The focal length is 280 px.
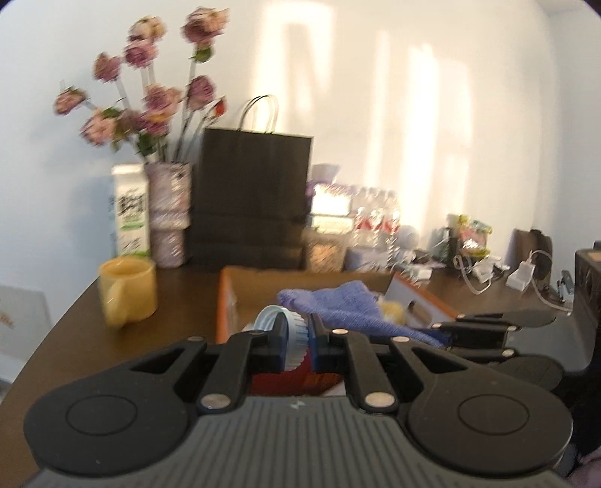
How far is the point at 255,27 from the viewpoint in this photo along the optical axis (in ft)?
1.94

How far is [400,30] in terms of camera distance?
678 millimetres

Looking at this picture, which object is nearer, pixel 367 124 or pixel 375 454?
pixel 375 454

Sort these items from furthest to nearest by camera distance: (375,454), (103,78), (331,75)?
1. (331,75)
2. (103,78)
3. (375,454)

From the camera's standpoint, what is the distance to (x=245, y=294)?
47.8 centimetres

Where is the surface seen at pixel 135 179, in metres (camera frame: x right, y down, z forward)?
(-0.344, -0.150, 0.503)

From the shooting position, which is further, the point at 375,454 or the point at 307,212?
the point at 307,212

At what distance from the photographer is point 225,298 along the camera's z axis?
14.09 inches

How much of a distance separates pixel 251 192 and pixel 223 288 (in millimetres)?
296

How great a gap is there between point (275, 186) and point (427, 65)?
27.80 inches

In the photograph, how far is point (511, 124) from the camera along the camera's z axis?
889 mm

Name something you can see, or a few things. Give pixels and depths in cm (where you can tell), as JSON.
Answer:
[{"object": "white ribbed cap", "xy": [291, 338]}, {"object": "worktop", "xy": [79, 323], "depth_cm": 33.0}, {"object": "yellow mug", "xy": [128, 291], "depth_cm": 35.5}]

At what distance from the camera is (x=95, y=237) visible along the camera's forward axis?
640 millimetres

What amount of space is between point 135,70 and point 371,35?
703mm

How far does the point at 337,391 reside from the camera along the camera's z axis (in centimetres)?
24.5

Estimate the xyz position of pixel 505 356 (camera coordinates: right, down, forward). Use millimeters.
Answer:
(127, 65, 130)

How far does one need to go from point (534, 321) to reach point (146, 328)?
0.47 metres

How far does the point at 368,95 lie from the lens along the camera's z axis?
28.49 inches
